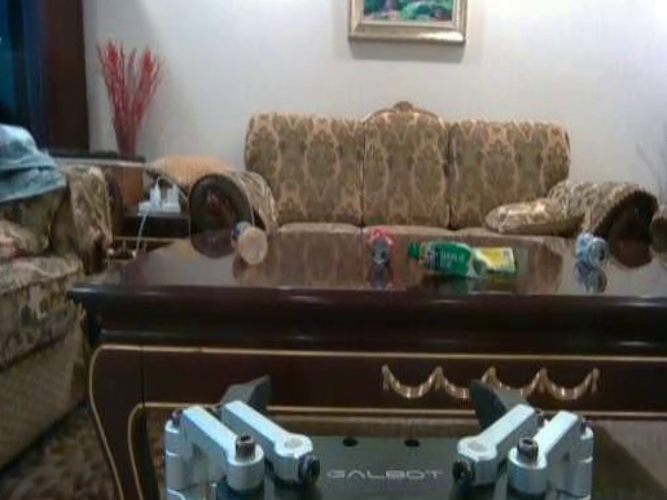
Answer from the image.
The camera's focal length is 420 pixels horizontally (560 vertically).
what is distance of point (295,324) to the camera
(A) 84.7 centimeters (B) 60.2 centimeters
A
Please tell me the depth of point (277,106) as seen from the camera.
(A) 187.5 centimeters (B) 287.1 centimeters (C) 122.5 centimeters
B
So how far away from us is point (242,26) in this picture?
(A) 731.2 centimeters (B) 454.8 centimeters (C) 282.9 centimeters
C
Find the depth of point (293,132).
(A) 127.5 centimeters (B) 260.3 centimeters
B
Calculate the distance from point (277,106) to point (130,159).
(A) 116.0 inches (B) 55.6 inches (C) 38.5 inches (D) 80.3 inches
C
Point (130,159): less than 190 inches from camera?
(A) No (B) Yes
B
